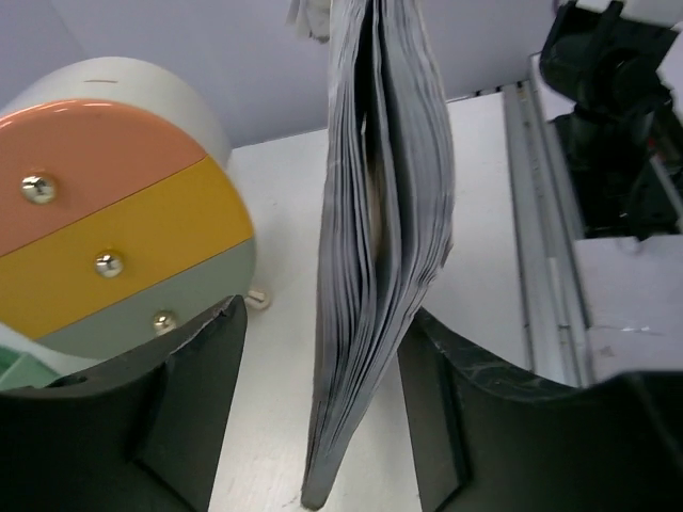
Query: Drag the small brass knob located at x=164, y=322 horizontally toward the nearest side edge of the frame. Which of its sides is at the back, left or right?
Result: right
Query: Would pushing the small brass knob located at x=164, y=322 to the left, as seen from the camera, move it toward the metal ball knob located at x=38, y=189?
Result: yes
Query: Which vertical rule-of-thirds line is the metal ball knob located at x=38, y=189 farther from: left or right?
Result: right
